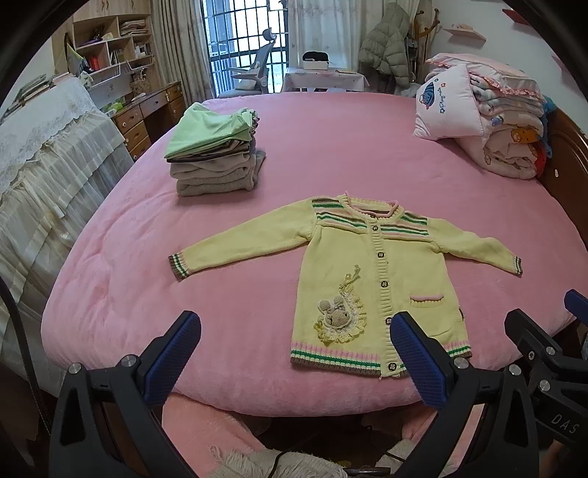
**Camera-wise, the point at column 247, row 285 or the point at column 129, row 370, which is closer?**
point at column 129, row 370

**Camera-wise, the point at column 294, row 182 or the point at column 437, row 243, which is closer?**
point at column 437, row 243

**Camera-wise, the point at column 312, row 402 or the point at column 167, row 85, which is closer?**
point at column 312, row 402

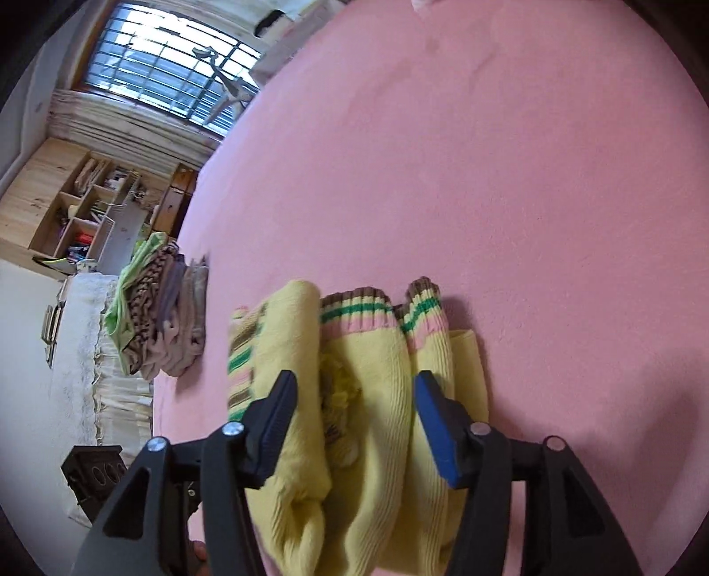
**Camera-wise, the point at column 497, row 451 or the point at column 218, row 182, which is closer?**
point at column 497, row 451

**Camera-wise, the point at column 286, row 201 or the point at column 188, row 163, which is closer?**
point at column 286, row 201

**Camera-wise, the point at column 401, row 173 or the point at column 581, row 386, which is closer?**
point at column 581, row 386

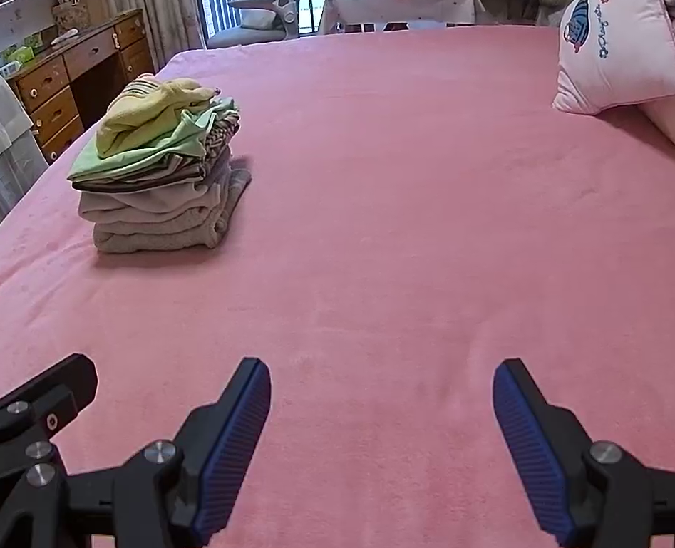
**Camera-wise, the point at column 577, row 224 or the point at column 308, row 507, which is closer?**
point at column 308, row 507

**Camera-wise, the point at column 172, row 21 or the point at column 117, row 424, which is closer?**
point at column 117, row 424

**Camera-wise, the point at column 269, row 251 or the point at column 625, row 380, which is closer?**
point at column 625, row 380

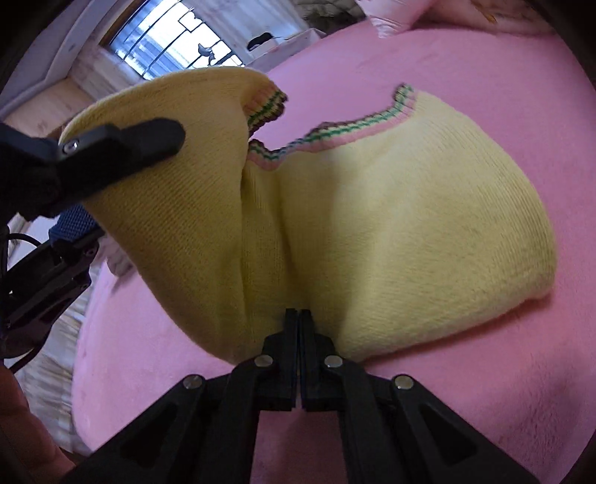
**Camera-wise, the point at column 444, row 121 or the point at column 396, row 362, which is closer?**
point at column 396, row 362

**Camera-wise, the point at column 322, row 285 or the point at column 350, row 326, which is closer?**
point at column 350, row 326

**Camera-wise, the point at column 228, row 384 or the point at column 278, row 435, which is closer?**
point at column 228, row 384

